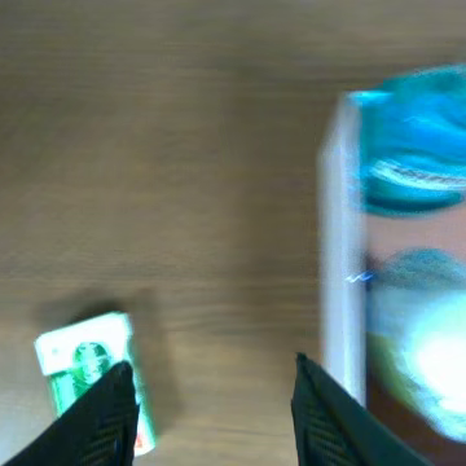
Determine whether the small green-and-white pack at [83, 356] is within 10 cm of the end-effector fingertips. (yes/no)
No

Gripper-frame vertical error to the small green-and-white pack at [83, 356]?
11.5 cm down

